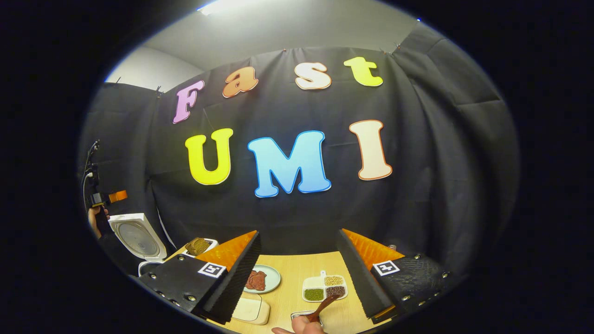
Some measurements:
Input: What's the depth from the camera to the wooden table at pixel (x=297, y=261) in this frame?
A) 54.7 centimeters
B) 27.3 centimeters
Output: A)
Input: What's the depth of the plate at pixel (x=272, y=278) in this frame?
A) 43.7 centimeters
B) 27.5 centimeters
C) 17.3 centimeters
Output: A)
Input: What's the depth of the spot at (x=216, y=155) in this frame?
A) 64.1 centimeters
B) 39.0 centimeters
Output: A)
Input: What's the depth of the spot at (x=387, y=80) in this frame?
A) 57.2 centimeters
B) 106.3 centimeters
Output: A)
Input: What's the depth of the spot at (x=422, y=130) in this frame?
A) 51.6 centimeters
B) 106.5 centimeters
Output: A)
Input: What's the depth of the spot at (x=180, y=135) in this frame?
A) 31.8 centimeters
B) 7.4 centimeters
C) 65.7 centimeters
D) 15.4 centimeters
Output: C)
